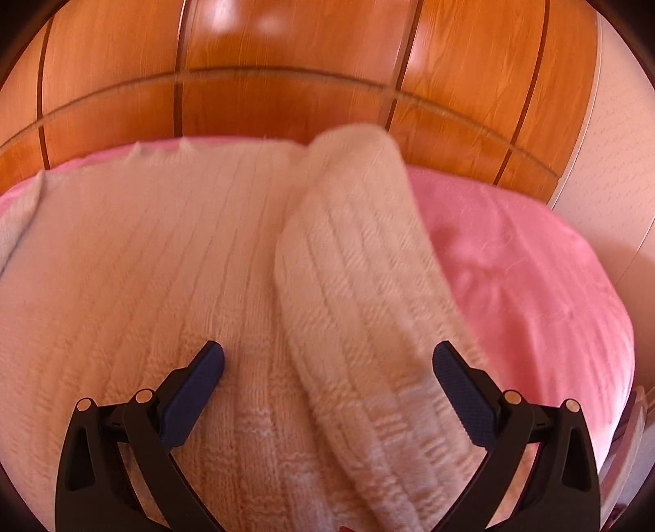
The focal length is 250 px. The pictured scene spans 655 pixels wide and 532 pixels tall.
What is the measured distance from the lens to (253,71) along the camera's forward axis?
0.949ft

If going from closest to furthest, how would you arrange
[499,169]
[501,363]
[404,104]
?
[501,363] → [404,104] → [499,169]

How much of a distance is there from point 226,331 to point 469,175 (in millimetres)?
619

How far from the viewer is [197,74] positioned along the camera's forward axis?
0.263 m

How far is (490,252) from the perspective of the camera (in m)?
0.264

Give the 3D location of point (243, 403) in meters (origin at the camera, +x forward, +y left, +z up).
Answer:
(0.092, 0.034, -0.054)

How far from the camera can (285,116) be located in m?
0.359

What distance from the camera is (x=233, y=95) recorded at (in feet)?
1.020

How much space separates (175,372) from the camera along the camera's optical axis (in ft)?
0.248

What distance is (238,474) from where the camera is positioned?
0.070 meters

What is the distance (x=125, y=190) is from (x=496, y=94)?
2.253ft

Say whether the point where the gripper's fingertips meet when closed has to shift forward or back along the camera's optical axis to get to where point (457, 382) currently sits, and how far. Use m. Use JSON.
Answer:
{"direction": "back", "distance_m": 0.049}

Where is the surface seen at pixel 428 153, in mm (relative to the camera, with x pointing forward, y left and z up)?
(456, -213, 251)

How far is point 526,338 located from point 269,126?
1.470 feet

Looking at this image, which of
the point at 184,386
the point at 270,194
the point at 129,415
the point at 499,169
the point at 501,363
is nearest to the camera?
the point at 129,415

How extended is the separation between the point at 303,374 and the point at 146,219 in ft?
0.591

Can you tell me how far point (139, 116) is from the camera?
0.900 ft

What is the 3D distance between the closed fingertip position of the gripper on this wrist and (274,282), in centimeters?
4.5

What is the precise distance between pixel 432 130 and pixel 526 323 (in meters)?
0.419

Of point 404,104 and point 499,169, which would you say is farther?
point 499,169

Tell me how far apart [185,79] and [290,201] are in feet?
1.042

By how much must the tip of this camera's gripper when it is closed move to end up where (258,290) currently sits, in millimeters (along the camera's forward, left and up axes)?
(5, 38, 27)

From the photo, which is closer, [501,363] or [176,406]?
[176,406]

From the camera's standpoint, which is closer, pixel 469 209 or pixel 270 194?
pixel 270 194

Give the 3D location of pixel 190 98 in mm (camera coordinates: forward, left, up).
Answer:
(289, 216, 281)

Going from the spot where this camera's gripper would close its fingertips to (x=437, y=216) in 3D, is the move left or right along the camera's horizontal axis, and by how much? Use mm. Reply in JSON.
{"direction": "right", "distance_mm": 139}

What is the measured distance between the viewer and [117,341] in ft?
0.309
